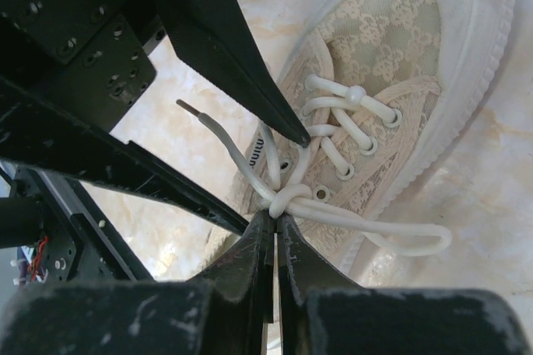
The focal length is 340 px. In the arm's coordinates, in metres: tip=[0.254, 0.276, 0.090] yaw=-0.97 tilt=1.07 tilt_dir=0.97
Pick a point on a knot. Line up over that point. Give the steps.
Knot: at (294, 191)
Spot straight below the gripper: (345, 212)
Error right in the image: about 0.010 m (measured in the arm's xy plane; from this camera angle, the point appears left of the landing spot)
Error up in the image: about 0.011 m
Image right, in the arm's axes = (cos(yaw), sin(yaw)) = (cos(-0.97), sin(-0.97)) = (0.565, -0.825)
Image up, in the arm's axes = (-sin(yaw), cos(yaw)) = (0.825, 0.565)
Move = error right * image right + error up * image up = 0.010 * (0.565, -0.825) + 0.011 * (0.825, 0.565) = (0.015, -0.002) m
Goal = tip + move = (0.254, 0.276) + (0.015, -0.002) = (0.269, 0.274) m
Distance to move = sqrt(0.015^2 + (-0.002)^2) = 0.015 m
Lined up before moving (within 0.02 m)? 0.015 < 0.02, so yes
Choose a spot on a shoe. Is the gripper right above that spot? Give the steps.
Shoe: at (387, 73)
Spot straight below the gripper: (345, 212)
Error right in the image: about 0.040 m
Error up in the image: about 0.069 m
Image right, in the arm's axes = (cos(yaw), sin(yaw)) = (cos(-0.97), sin(-0.97)) = (0.565, -0.825)
Image up, in the arm's axes = (-sin(yaw), cos(yaw)) = (0.825, 0.565)
Move = error right * image right + error up * image up = 0.040 * (0.565, -0.825) + 0.069 * (0.825, 0.565) = (0.080, 0.006) m
Goal = tip + move = (0.254, 0.276) + (0.080, 0.006) = (0.334, 0.282) m
Distance to move = sqrt(0.080^2 + 0.006^2) = 0.080 m
Lined up (within 0.02 m)? 0.080 >= 0.02, so no
